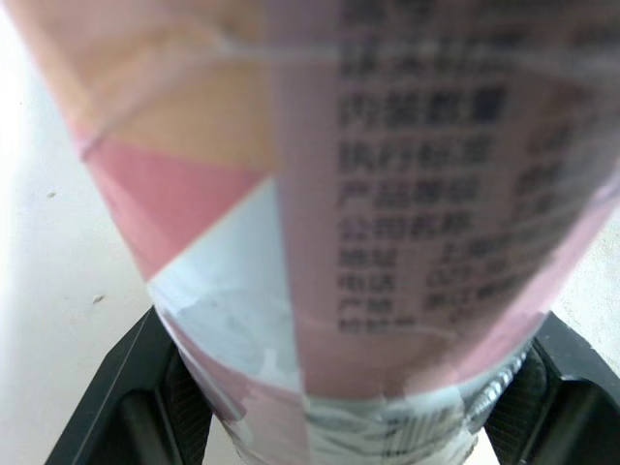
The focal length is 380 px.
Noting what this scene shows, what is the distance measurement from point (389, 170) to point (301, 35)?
0.016 meters

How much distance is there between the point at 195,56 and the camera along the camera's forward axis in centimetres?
3.8

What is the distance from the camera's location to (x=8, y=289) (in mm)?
127

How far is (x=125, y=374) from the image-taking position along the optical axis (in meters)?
0.061

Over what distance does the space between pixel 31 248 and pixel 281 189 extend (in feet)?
0.428

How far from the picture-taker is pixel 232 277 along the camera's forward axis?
0.165 ft

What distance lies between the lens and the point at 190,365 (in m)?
0.064

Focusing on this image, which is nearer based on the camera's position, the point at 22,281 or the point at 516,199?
the point at 516,199

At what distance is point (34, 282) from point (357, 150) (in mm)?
134

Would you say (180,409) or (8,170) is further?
(8,170)

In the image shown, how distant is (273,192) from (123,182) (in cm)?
2.3

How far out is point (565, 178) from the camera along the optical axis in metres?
0.046

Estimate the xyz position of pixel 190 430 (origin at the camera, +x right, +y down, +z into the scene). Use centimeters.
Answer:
(-2.2, 3.6, 6.9)

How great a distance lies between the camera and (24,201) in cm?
13.8

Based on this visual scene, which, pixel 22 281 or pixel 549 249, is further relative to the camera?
pixel 22 281

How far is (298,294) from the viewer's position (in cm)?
4.9

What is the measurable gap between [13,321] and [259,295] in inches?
4.64

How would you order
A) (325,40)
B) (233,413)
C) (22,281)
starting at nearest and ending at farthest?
1. (325,40)
2. (233,413)
3. (22,281)

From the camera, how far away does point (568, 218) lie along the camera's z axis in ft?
0.170

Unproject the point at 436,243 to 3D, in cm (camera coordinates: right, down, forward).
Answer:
(1.5, 0.1, 4.5)

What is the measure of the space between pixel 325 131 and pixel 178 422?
56mm

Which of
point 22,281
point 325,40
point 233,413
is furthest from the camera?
point 22,281

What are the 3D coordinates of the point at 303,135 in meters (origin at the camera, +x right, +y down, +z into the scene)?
(-0.001, -0.010, 0.039)
